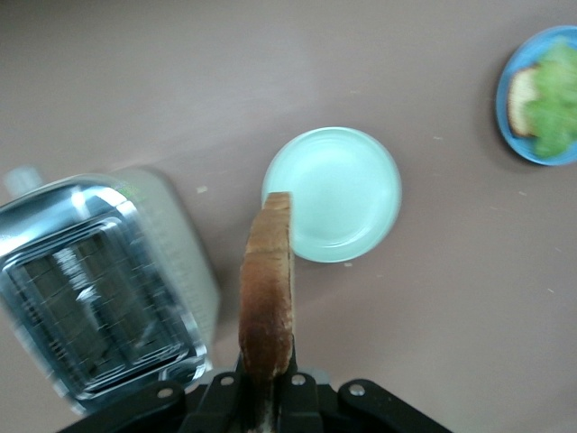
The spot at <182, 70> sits 18.9 inches from the camera.
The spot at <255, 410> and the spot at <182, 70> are 18.5 inches apart.
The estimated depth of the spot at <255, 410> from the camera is 4.9 inches.
